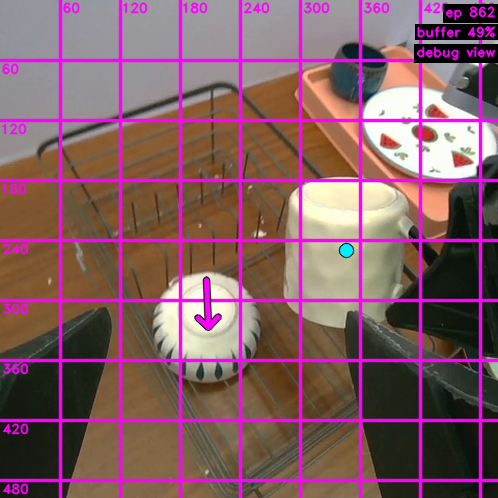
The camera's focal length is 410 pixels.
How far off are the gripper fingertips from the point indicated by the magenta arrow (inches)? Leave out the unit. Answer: 9.1
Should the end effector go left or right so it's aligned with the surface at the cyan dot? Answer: right
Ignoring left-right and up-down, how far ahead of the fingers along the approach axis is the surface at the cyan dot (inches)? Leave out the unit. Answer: 3.7
